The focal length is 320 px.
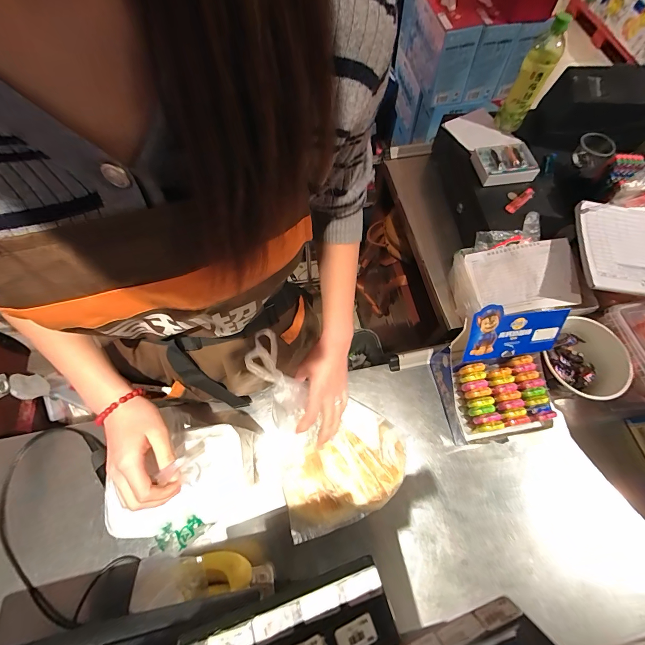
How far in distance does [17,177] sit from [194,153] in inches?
4.32

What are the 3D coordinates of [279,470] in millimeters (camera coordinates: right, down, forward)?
(-77, 265, 564)

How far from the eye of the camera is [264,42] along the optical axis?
0.493ft

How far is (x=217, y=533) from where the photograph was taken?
1.737ft

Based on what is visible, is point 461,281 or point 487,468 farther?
point 461,281

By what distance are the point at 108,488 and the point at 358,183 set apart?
516mm

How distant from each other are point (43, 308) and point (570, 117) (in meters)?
1.02

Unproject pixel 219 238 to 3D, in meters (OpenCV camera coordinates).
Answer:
(-0.069, -0.056, 0.211)

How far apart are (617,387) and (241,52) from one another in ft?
2.46

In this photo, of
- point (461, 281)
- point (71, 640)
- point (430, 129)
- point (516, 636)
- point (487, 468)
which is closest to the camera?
point (516, 636)

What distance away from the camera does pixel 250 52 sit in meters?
0.15

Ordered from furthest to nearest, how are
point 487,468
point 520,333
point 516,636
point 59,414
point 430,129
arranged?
point 430,129 > point 59,414 > point 487,468 > point 520,333 > point 516,636

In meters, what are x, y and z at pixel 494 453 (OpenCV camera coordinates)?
(0.328, 0.249, 0.603)

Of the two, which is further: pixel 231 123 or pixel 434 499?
pixel 434 499

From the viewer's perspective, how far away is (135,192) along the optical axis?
0.20 meters

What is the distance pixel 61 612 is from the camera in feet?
1.64

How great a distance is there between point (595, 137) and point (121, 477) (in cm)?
104.0

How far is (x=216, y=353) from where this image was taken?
0.45 metres

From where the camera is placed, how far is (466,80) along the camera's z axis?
3.454 ft

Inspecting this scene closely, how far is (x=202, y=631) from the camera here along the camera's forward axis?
0.980ft

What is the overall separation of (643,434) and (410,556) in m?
0.50

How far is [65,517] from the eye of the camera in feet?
1.78

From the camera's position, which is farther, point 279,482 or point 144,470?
point 279,482
